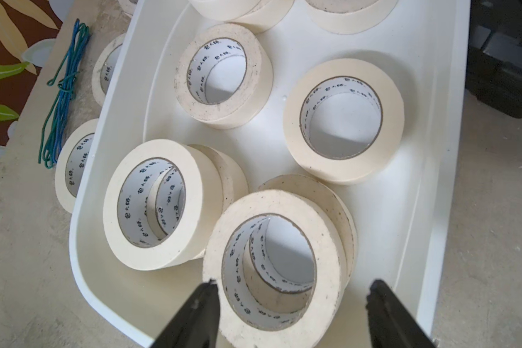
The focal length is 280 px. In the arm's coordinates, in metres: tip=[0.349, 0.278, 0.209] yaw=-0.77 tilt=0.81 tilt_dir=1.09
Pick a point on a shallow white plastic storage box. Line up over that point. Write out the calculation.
Shallow white plastic storage box: at (400, 205)
Spot straight below the gripper: (339, 263)
Offset right in the picture ≈ 0.051 m
Offset up in the picture ≈ 0.044 m
Picture right, in the arm's axes = (cos(yaw), sin(yaw)) = (cos(-0.77), sin(-0.77)) = (0.718, -0.696)
Picture up, in the arm's axes = (-sin(yaw), cos(yaw)) = (0.696, 0.718)
Move = offset right * picture right + offset up * picture up = 0.051 * (0.718, -0.696) + 0.044 * (0.696, 0.718) = (0.067, -0.004) m
Target = tip + move = (0.349, 0.278) + (0.067, -0.004) = (0.416, 0.274) m
Length of the move = sqrt(0.067^2 + (-0.004)^2) = 0.067 m
Lined up to begin with (within 0.02 m)? 0.067 >= 0.02, so no
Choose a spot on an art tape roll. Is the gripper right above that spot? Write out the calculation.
Art tape roll: at (350, 2)
Spot straight below the gripper: (339, 263)
Offset right in the picture ≈ 0.020 m
Offset up in the picture ≈ 0.238 m
Picture right, in the arm's axes = (cos(yaw), sin(yaw)) = (cos(-0.77), sin(-0.77)) = (0.718, -0.696)
Picture up, in the arm's axes = (-sin(yaw), cos(yaw)) = (0.696, 0.718)
Move = offset right * picture right + offset up * picture up = 0.020 * (0.718, -0.696) + 0.238 * (0.696, 0.718) = (0.180, 0.157) m
Target = tip + move = (0.349, 0.278) + (0.180, 0.157) = (0.529, 0.435) m
Length of the move = sqrt(0.180^2 + 0.157^2) = 0.239 m
Lined up (within 0.02 m)? 0.239 >= 0.02, so no
